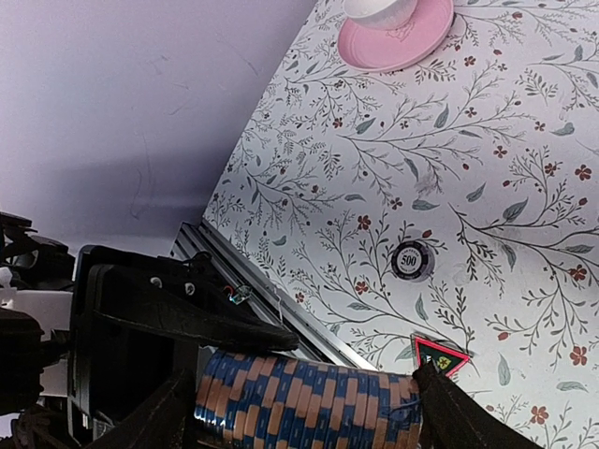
Which sits closer to the camera, the spot at (265, 296) or the spot at (436, 205), in this frame?
the spot at (436, 205)
The spot at (349, 228) and the spot at (251, 27): distance? Roughly is fine.
0.50 meters
How do the spot at (251, 27) and the spot at (437, 137) compare, which is closer to the camera?
the spot at (437, 137)
Estimate the distance from the camera to the spot at (349, 228). Roughly is fine.
0.39 meters
What's the z-distance of the spot at (279, 311) from the camera? Roughly is fine.
0.43 meters
Give me the range from the camera to the spot at (226, 70). Roughly is fine.
0.60 meters
